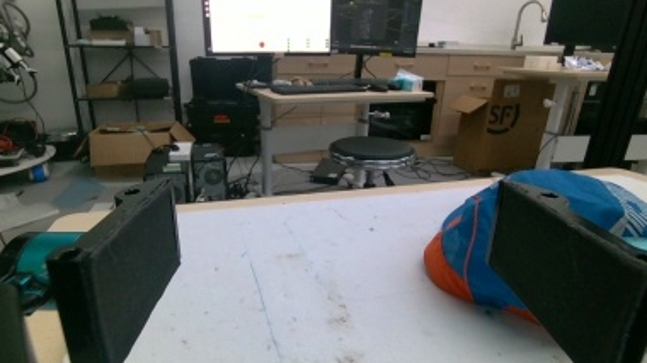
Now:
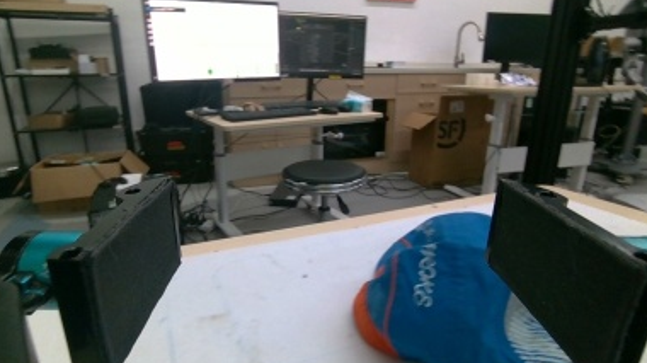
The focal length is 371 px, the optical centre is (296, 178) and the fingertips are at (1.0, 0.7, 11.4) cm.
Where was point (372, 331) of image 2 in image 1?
[447, 274]
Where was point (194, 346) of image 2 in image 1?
[276, 277]
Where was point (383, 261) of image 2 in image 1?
[458, 213]
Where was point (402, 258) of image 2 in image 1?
[483, 205]
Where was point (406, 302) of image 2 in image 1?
[487, 244]
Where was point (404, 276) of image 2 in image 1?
[486, 221]
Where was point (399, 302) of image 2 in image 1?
[480, 245]
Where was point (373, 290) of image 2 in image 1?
[450, 236]
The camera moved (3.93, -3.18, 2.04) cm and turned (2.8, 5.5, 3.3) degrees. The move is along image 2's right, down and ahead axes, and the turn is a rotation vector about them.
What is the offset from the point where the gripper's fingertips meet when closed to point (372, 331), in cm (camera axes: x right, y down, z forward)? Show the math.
In image 1: (447, 274)
Lens distortion: small
With the camera's turn undone = (447, 274) rotated by (-2.8, -5.5, -3.3) degrees = (414, 282)
Parallax in y = 282 - 331 = -49 px
Pixels from centre = 282 - 178 = 104 px
Depth = (focal length * move down - pixels from centre * move ahead) / parallax = (371 * (-3.18) - 104 * 2.04) / (-49) = (-1179.78 - 212.16) / (-49) = -1391.94 / (-49) = 28.4 cm
Right of the camera = (x - centre x) * depth / focal length = (372 - 296) * 28.4 / 371 = 5.8 cm
Down from the camera = (y - centre y) * depth / focal length = (331 - 178) * 28.4 / 371 = 11.7 cm
From the fingertips = (right, down, depth) - fingertips = (5.8, 11.7, 28.4) - (1.0, 0.7, 11.4) = (4.8, 11.0, 17.0) cm
Between the fingers? no
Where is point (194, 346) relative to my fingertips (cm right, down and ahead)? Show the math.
In image 1: (276, 277)
Lens distortion: small
With the camera's turn undone = (276, 277) rotated by (-2.8, -5.5, -3.3) degrees = (246, 300)
Parallax in x = 246 - 194 = 52 px
Pixels from centre = 246 - 296 = -50 px
Depth = (focal length * move right - pixels from centre * move ahead) / parallax = (371 * 3.93 - (-50) * 2.04) / 52 = (1458.03 - (-102)) / 52 = 1560.03 / 52 = 30.0 cm
Right of the camera = (x - centre x) * depth / focal length = (194 - 296) * 30.0 / 371 = -8.2 cm
Down from the camera = (y - centre y) * depth / focal length = (346 - 178) * 30.0 / 371 = 13.6 cm
From the fingertips = (right, down, depth) - fingertips = (-8.2, 13.6, 30.0) - (1.0, 0.7, 11.4) = (-9.2, 12.9, 18.6) cm
Between the fingers? no
